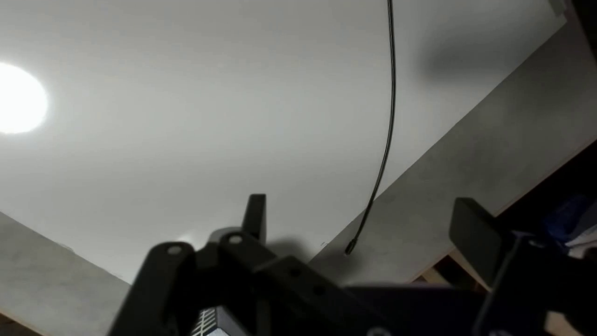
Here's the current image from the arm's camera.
Is the spot at pixel (475, 221) less than 6 cm from the camera?
A. No B. Yes
Answer: A
distance the spot at pixel (407, 248) and the spot at pixel (328, 66)
A. 7.8 cm B. 18.5 cm C. 12.0 cm D. 28.5 cm
Answer: D
Find the depth of the spot at pixel (148, 310).
A. 8.3 cm B. 5.4 cm
Answer: A
Where along the depth axis is the spot at pixel (44, 255), counting from the camera?
A. 90.8 cm B. 40.8 cm C. 27.3 cm D. 60.9 cm
Answer: B
Need to know the nearer one: the spot at pixel (407, 248) or the spot at pixel (328, 66).
A. the spot at pixel (407, 248) B. the spot at pixel (328, 66)
Answer: B
Estimate how far from the lens the spot at pixel (513, 152) is.
A. 46.1 cm B. 82.0 cm
Answer: A
